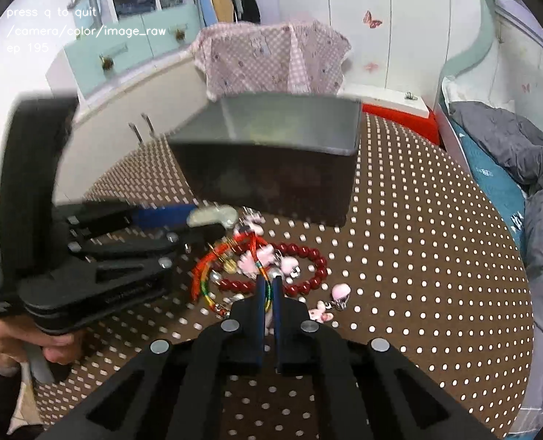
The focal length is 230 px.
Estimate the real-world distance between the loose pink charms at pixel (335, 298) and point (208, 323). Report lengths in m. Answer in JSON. {"value_m": 0.082}
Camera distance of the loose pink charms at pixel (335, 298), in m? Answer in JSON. {"value_m": 0.127}
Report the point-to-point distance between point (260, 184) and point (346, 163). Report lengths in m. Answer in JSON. {"value_m": 0.064}
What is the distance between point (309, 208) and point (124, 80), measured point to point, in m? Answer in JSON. {"value_m": 0.953}
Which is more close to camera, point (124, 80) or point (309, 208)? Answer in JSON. {"value": "point (309, 208)"}
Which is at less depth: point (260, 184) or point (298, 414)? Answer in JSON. {"value": "point (298, 414)"}
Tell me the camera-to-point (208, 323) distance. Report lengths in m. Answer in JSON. {"value_m": 0.133}
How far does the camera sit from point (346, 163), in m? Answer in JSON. {"value_m": 0.123}
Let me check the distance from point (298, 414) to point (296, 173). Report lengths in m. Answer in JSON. {"value_m": 0.146}
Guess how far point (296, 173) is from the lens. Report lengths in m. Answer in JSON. {"value_m": 0.142}
